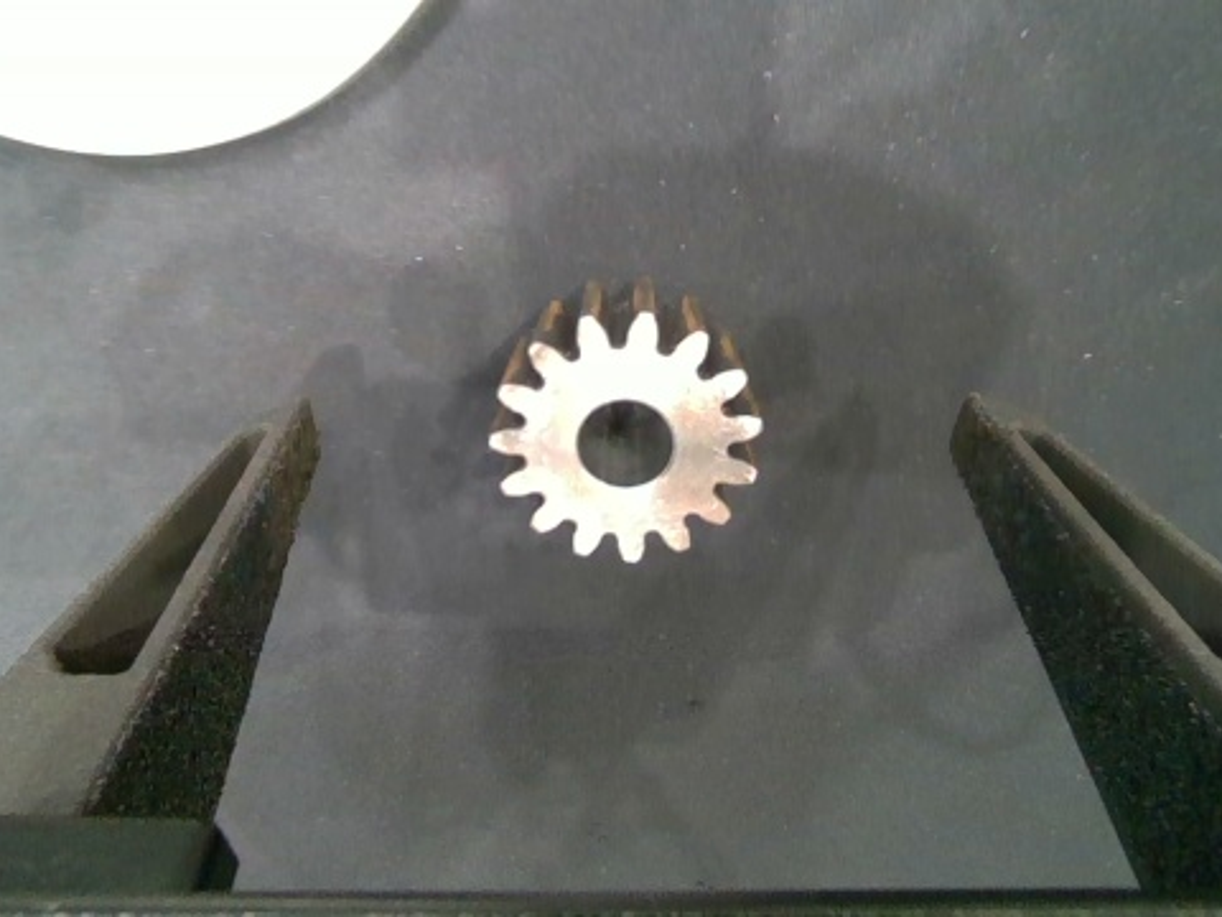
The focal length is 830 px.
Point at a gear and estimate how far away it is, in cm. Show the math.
Pixel: (594, 378)
Opposite edges: (538, 327), (707, 521)
Apparent size = √((707 − 538)² + (521 − 327)²) = 257 px
Physical size ≈ 4.1 cm
Distance from the camera = focal length × physical size ÷ apparent size = 830 × 4.1 ÷ 257 = 13.2 cm
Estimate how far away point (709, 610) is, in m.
0.170
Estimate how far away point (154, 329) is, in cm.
15.3
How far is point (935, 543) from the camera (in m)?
0.160
